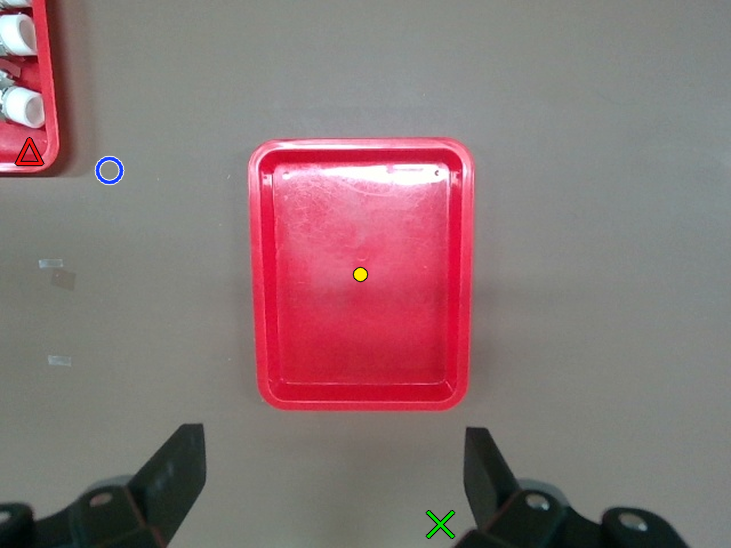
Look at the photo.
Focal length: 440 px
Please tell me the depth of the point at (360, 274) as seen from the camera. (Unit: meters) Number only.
0.561
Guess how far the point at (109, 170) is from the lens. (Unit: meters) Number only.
0.551
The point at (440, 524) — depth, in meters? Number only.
0.611
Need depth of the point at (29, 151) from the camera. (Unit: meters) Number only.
0.539
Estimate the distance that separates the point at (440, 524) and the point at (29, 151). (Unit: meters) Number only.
0.724
